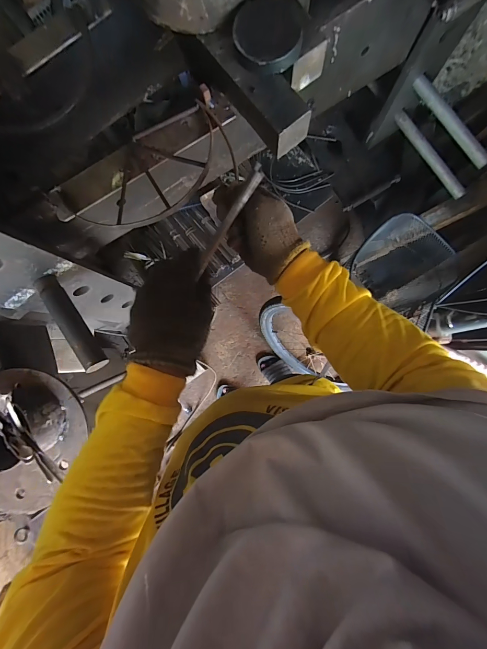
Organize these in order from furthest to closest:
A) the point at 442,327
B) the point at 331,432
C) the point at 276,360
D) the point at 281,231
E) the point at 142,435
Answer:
1. the point at 276,360
2. the point at 442,327
3. the point at 281,231
4. the point at 142,435
5. the point at 331,432

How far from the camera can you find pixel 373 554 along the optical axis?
0.141 m

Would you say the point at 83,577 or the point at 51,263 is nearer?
the point at 83,577

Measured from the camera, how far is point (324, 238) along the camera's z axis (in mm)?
1315

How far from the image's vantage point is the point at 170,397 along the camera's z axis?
301 mm

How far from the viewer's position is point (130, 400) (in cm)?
28.9

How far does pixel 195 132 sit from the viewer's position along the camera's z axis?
0.404 m

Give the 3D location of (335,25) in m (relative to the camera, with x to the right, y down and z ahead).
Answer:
(0.129, -0.421, 0.421)

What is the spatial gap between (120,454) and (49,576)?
9.7 centimetres

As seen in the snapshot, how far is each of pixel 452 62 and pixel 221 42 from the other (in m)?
0.865

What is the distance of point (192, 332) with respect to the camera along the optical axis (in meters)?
0.321

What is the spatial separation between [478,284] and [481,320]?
696 mm

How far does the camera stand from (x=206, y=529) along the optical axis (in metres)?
0.207

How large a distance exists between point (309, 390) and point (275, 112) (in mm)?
408

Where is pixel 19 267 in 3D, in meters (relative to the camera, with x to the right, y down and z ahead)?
(-0.299, -0.076, 0.399)

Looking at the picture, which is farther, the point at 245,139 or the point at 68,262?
the point at 245,139

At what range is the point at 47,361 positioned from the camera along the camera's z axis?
667 mm

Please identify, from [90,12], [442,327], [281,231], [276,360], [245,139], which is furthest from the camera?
[276,360]

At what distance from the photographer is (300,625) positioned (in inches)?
5.36

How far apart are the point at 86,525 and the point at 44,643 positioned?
71 millimetres

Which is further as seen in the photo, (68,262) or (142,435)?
(68,262)

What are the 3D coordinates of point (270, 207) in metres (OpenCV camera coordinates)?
(0.031, -0.136, 0.348)

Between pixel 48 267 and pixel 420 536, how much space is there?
1.664 feet
